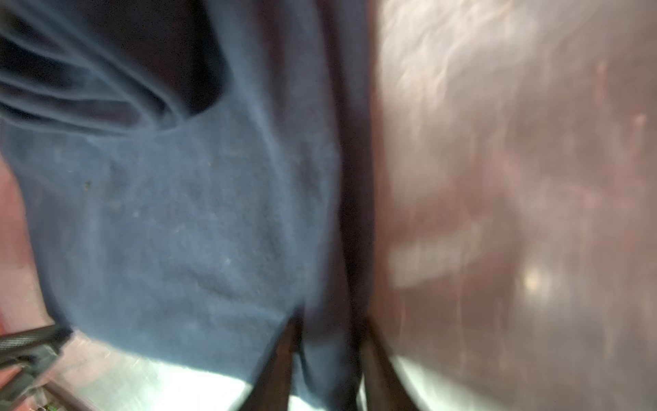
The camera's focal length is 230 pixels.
Of pixel (364, 239) and pixel (114, 191), the one with the larger depth is pixel (114, 191).
From the viewpoint of this photo, pixel (431, 44) is 7 cm away.
Pixel (234, 223) lies at a distance from pixel (169, 313) of about 7 cm.
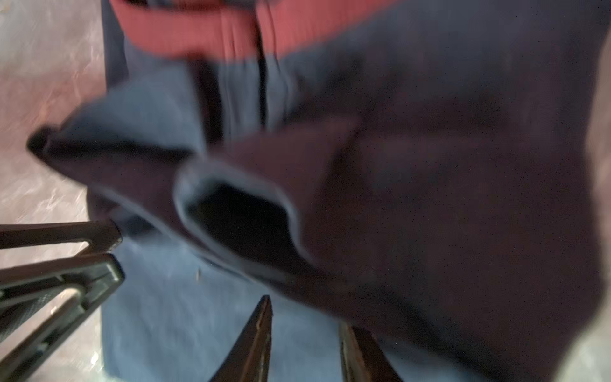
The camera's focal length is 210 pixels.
From the viewpoint of this photo, pixel (265, 49) is 10 cm away.
Pixel (51, 27) lies at a distance from pixel (379, 32) of about 27 cm.
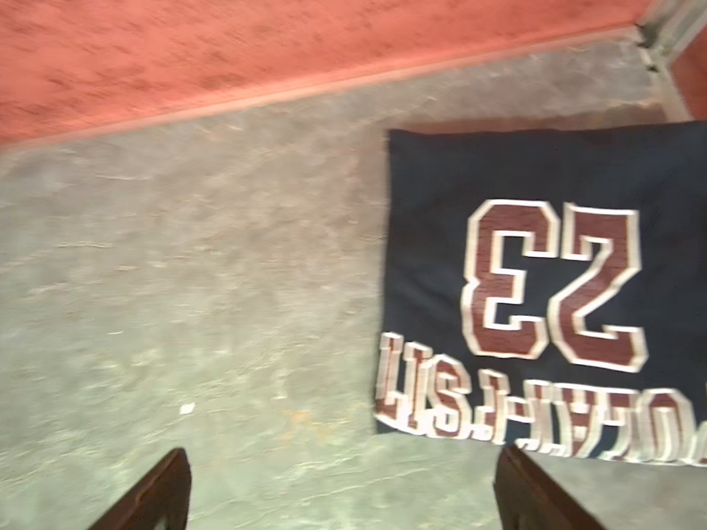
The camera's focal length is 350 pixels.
From the viewpoint of this photo, pixel (585, 77) is 35 cm away.
Pixel (12, 108) lies at a distance from pixel (585, 77) of about 60 cm.
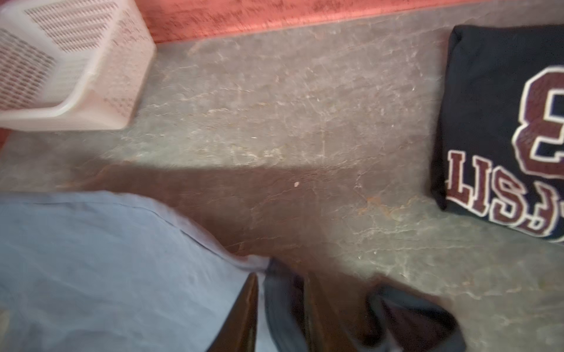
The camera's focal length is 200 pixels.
From the viewpoint of this photo, pixel (57, 247) is 25 cm away.
Pixel (108, 45) lies at a distance from pixel (165, 292) of about 35 cm.
